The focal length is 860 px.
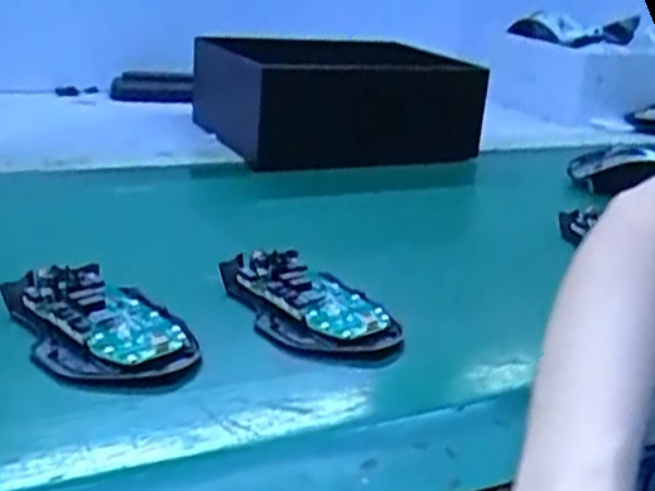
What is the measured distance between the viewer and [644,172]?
0.713 m

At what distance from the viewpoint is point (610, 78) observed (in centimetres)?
102.4

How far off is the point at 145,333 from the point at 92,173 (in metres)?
0.290

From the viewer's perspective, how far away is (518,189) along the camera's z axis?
32.71 inches

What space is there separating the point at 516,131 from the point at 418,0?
19.1 centimetres

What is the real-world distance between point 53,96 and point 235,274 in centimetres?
50.2

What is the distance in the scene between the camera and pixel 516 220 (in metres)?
0.821

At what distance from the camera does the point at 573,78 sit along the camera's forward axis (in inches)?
40.60

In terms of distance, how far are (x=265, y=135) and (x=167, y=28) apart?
13.5cm

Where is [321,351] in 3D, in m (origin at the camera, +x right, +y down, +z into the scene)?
(-0.003, 0.053, 0.427)

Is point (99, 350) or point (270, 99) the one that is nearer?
point (99, 350)

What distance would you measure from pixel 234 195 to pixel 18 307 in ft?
0.837

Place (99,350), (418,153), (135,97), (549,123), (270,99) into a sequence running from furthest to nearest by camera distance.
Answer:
(549,123) → (135,97) → (418,153) → (270,99) → (99,350)

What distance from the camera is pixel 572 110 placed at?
1.026m

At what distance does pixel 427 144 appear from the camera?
0.779 metres

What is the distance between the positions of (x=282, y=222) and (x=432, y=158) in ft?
0.634

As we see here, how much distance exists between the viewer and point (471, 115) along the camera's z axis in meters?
0.797

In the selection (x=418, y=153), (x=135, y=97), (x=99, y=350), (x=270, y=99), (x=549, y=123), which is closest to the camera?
(x=99, y=350)

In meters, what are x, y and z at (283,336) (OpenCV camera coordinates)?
(-0.022, 0.046, 0.438)

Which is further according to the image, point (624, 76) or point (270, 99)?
point (624, 76)

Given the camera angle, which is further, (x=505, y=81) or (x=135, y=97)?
(x=505, y=81)

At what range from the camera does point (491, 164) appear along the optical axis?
2.705 feet

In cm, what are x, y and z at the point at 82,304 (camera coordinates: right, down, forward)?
(-12.2, 3.0, 43.2)
